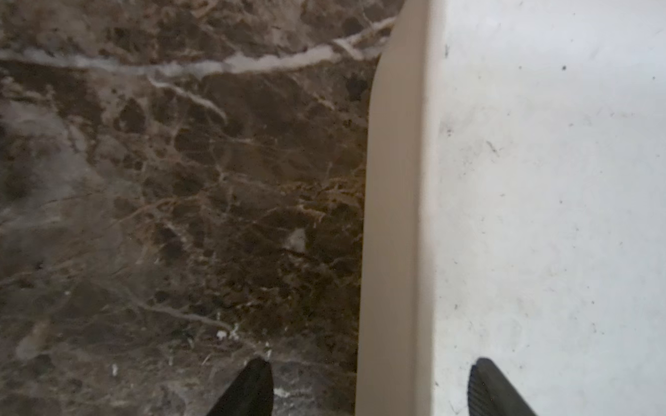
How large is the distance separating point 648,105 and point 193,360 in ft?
0.664

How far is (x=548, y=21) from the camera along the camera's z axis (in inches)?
4.71

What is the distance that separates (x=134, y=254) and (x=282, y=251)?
46 millimetres

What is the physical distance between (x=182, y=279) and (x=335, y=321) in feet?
0.175

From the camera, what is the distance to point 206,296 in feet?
0.395

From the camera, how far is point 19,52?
0.364ft

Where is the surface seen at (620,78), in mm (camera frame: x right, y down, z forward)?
(122, -51, 128)

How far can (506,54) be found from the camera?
122mm

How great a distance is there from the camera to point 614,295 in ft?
0.434

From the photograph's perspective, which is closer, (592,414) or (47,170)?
(47,170)

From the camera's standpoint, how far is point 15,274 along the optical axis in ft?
0.377

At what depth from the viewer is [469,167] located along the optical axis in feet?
0.404

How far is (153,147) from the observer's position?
0.116 metres

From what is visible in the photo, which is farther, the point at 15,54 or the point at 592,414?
the point at 592,414

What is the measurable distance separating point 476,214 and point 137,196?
4.63 inches

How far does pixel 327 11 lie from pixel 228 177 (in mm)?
65

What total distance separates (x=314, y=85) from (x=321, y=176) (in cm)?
3.0

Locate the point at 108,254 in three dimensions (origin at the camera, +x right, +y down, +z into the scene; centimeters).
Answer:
(-7.0, 1.3, 11.7)

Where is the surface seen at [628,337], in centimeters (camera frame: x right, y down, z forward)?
(12.6, 5.2, 13.4)

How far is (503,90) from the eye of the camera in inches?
4.85
